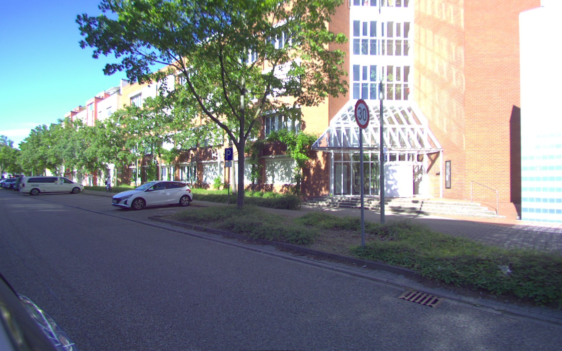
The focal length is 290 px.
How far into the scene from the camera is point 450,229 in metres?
8.84

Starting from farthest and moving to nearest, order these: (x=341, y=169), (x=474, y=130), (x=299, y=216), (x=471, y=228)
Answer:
(x=341, y=169) → (x=474, y=130) → (x=299, y=216) → (x=471, y=228)

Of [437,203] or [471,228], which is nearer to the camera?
[471,228]

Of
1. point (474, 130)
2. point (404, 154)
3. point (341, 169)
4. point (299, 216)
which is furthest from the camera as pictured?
point (404, 154)

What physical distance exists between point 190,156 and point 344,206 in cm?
1836

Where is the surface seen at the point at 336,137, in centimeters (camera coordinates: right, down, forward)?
(387, -231, 1893)

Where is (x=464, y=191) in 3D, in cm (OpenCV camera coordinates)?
(1067, 95, 1661)

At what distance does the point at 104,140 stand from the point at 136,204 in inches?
915

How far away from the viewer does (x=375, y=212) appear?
49.1ft

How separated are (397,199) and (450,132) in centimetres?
555

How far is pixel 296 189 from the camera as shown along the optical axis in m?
20.4

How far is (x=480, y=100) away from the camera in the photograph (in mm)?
16477

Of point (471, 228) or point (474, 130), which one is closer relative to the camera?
point (471, 228)

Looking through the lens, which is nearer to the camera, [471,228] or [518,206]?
[471,228]

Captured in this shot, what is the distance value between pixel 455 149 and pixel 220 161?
1909cm

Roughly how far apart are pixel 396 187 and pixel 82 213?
17.6 m

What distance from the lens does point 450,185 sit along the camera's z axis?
58.2 feet

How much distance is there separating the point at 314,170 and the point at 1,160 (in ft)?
273

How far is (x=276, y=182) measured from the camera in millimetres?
23579

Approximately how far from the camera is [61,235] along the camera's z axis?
7750 mm

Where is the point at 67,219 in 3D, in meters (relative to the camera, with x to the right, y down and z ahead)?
(-8.00, 1.67, 11.18)

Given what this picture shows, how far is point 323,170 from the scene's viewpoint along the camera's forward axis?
20.1m

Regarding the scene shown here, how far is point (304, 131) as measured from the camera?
21326mm
